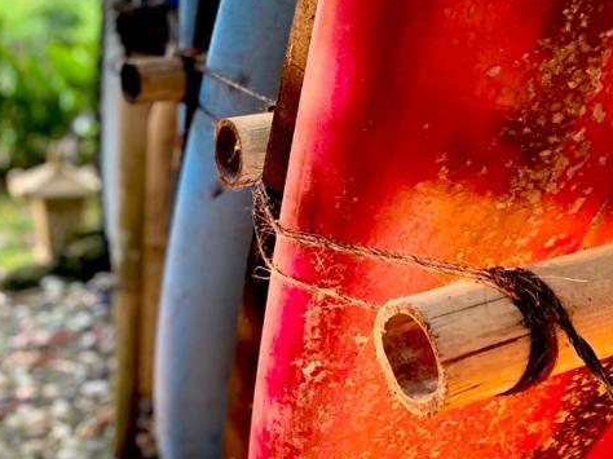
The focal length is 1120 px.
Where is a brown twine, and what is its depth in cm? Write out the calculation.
Pixel: (224, 78)
Edge pixels: (177, 51), (273, 106)
Size in pixels = sqrt((273 - 177)^2 + (106 - 51)^2) = 111 px
Physical size: about 17.2 cm
Distance from the camera = focal length * physical size / size in pixels = 1120 * 17.2 / 111 = 173.5 cm
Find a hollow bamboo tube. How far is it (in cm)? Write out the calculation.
Pixel: (128, 277)
Edge pixels: (123, 458), (133, 109)
Size in pixels = sqrt((133 - 123)^2 + (458 - 109)^2) = 349 px
Physical size: about 70.0 cm
Distance from the camera = focal length * physical size / size in pixels = 1120 * 70.0 / 349 = 224.6 cm
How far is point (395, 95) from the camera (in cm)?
127.4
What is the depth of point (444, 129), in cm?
128.3
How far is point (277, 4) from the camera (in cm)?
161.9
